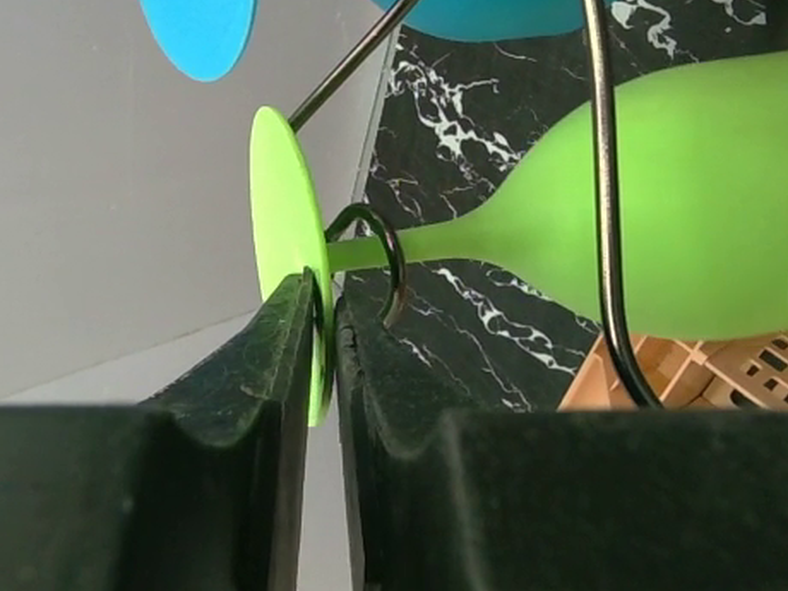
> Should the TCP slide left or right to align with the orange plastic lattice crate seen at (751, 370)?
right
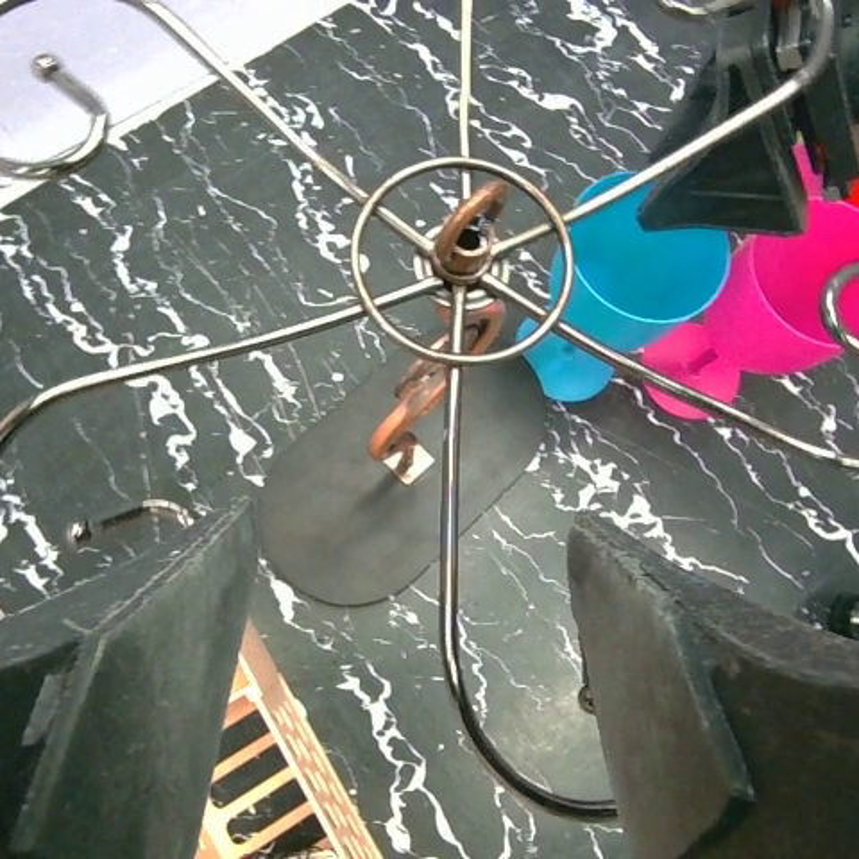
> Should the TCP slide left or right to align with the orange plastic lattice crate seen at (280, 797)?
left
